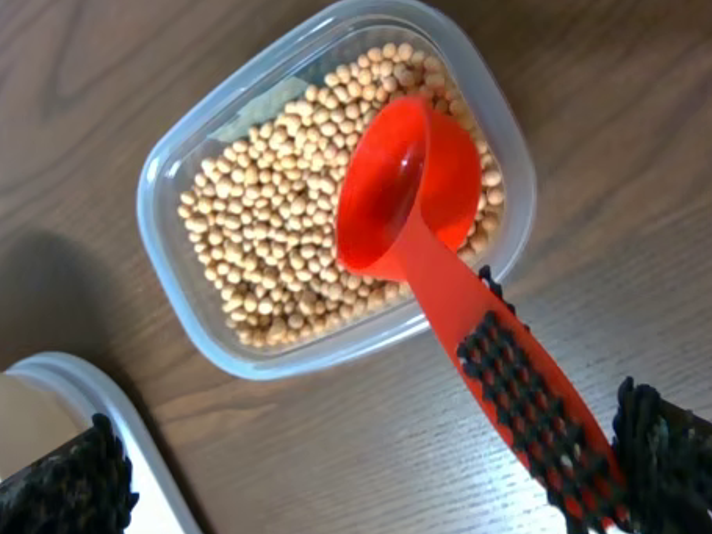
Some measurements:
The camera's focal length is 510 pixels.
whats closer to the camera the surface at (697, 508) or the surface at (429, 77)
the surface at (697, 508)
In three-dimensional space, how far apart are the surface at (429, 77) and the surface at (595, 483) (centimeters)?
14.7 cm
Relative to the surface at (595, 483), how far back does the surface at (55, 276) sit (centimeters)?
27.5 cm
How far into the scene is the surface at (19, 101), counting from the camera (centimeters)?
34.5 cm
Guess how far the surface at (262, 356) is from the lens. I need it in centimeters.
22.3 cm
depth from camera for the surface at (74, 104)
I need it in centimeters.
32.7 cm
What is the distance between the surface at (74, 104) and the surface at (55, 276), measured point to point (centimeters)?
12.2 cm
